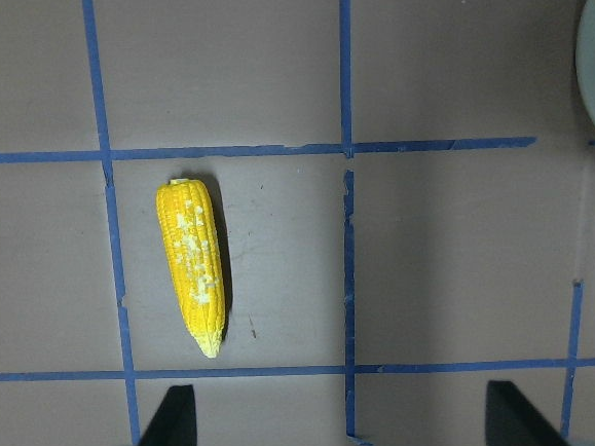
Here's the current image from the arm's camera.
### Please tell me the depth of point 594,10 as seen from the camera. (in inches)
Somewhere near 16.3 in.

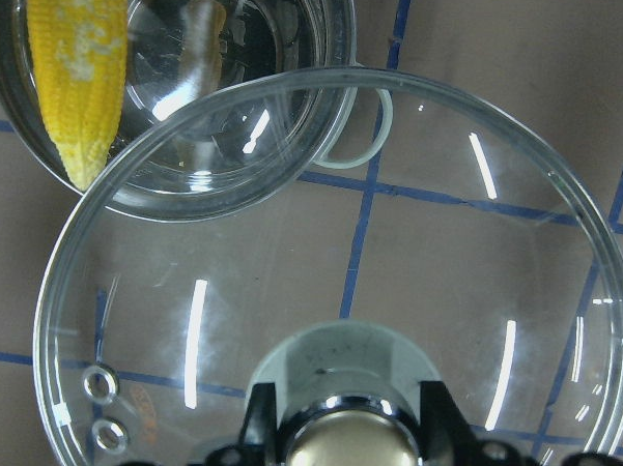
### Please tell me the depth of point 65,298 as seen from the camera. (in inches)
Somewhere near 7.6 in.

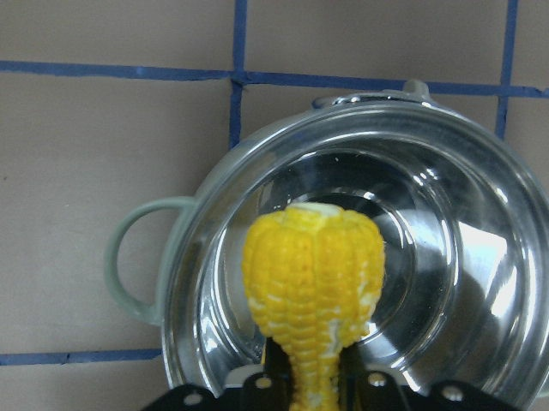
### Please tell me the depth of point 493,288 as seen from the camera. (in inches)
Somewhere near 10.4 in.

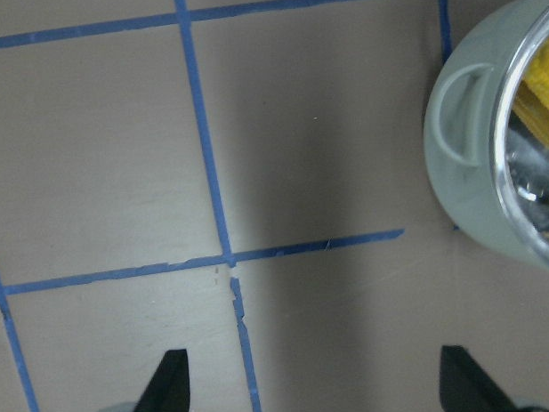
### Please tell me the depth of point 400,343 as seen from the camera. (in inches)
Somewhere near 18.5 in.

